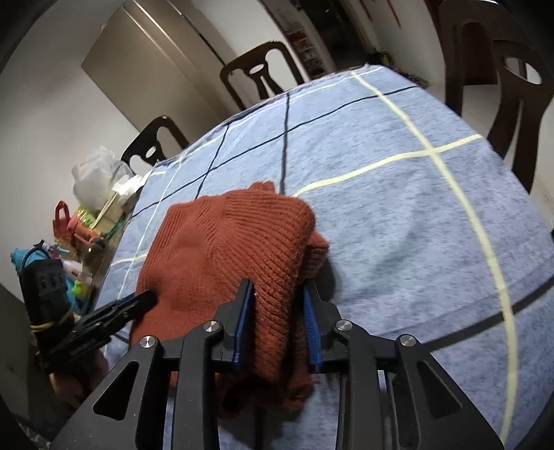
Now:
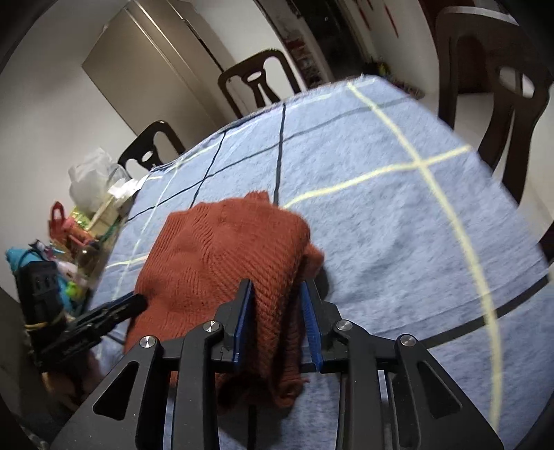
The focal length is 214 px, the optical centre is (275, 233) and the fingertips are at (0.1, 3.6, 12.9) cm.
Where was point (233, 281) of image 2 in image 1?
[239, 278]
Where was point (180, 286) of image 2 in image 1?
[183, 283]
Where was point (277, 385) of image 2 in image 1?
[286, 387]
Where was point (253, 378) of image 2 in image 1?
[262, 380]
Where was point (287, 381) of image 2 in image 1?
[297, 383]
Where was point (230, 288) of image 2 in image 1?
[236, 285]
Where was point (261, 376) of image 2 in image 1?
[268, 377]
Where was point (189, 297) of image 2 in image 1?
[193, 295]
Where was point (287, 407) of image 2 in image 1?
[296, 410]
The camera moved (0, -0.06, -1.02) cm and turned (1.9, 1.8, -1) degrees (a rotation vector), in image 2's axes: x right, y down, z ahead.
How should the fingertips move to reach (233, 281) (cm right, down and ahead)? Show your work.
Match in image 1: (239, 278)
Lens distortion: small
Without the rotation = (239, 278) rotated by (-1.9, -1.8, 1) degrees = (231, 285)
Shift in y = 285 - 281 = 4 px, too small to triangulate
Depth by eye ≈ 13.5 cm
Right of the camera ≈ -2.8 cm
Down from the camera ≈ 3.1 cm
Offset = (right, down, depth) - fingertips = (-2.8, 3.1, 13.5) - (0.1, 3.6, 12.9) = (-2.9, -0.5, 0.6) cm
Would closing now pinch that exact spot? maybe
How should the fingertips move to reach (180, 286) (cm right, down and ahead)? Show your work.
Match in image 1: (183, 283)
Lens distortion: small
Without the rotation = (183, 283) rotated by (-1.9, -1.8, 1) degrees = (173, 290)
Shift in x = 173 - 180 = -7 px, too small to triangulate
Depth by eye ≈ 16.2 cm
Right of the camera ≈ -8.0 cm
Down from the camera ≈ 4.4 cm
Offset = (right, down, depth) - fingertips = (-8.0, 4.4, 16.2) - (0.1, 3.6, 12.9) = (-8.1, 0.8, 3.3) cm
Would closing now pinch that exact spot? no
